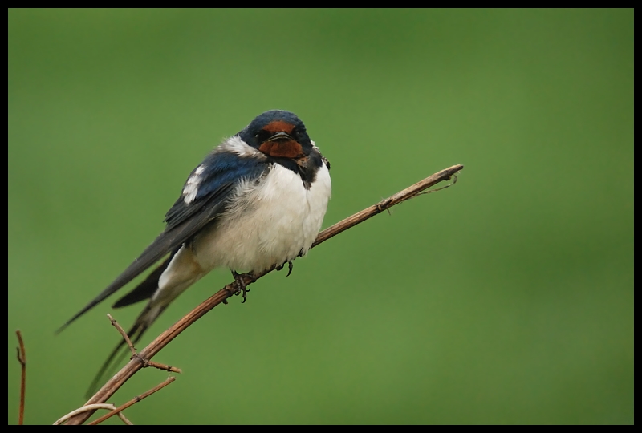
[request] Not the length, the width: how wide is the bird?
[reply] about 5.7 cm
